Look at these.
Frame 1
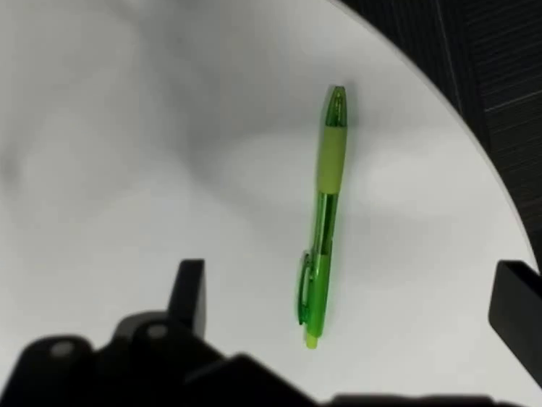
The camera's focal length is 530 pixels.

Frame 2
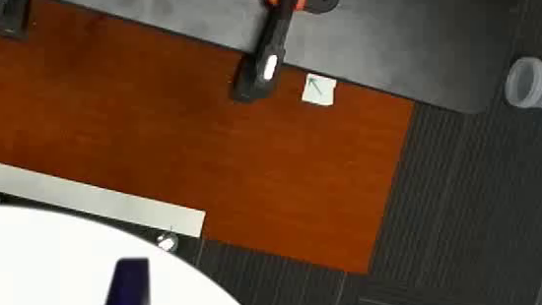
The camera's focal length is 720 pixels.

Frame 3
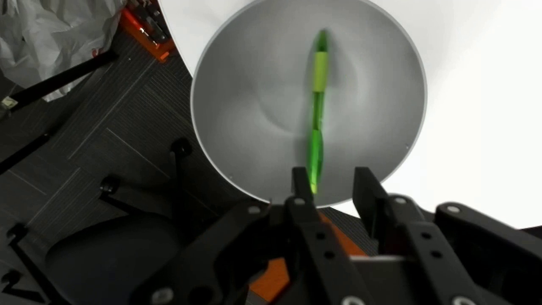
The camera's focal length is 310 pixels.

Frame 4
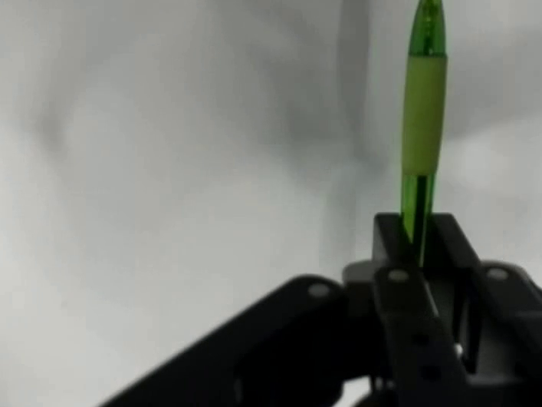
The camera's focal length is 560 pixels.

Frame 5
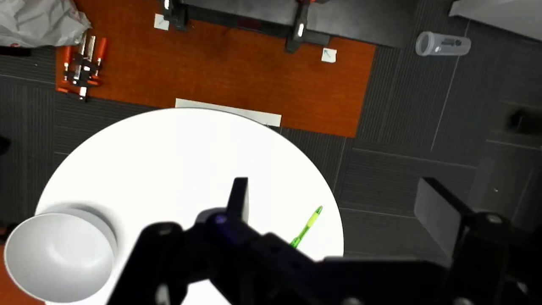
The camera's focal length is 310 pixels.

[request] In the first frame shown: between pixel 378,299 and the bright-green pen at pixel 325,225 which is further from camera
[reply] Pixel 378,299.
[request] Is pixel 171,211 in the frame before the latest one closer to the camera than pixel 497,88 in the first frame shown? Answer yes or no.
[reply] Yes.
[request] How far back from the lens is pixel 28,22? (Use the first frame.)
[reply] 8.8 inches.
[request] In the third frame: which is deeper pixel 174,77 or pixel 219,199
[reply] Pixel 219,199.
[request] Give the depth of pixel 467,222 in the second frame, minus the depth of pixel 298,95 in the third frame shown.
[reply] 50.0 inches.
